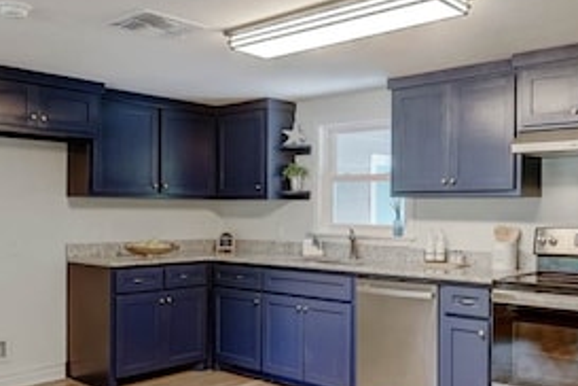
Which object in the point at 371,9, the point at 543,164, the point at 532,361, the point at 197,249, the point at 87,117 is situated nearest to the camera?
the point at 371,9

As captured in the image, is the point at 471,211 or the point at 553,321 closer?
the point at 553,321

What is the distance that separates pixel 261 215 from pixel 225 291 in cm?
98

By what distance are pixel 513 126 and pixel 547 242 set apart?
754 mm

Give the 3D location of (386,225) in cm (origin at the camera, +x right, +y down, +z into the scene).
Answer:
(77, 26, 508)

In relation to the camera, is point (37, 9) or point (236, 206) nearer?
point (37, 9)

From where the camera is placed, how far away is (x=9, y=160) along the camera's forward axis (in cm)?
501

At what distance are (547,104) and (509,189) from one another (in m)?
0.56

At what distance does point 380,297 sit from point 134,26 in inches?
85.2

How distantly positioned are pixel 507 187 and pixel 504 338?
3.10 ft

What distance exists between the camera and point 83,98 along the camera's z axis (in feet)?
16.2

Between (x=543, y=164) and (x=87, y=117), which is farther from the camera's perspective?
(x=87, y=117)

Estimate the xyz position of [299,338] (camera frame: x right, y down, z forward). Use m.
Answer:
(0.09, 1.04, 4.68)

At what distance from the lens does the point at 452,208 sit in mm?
4618

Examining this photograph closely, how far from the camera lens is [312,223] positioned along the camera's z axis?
5553 mm

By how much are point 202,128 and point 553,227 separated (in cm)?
313

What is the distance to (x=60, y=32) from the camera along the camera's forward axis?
3.63 metres

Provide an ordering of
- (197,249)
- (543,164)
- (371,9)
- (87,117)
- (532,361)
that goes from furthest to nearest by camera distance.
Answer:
(197,249) > (87,117) > (543,164) > (532,361) > (371,9)

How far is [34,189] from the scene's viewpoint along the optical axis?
16.8 ft

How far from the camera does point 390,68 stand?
4342 mm

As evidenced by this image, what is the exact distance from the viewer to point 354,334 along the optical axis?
4.34 metres

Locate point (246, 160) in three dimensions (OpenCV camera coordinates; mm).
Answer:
(-342, -271, 5663)

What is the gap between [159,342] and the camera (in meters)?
5.02
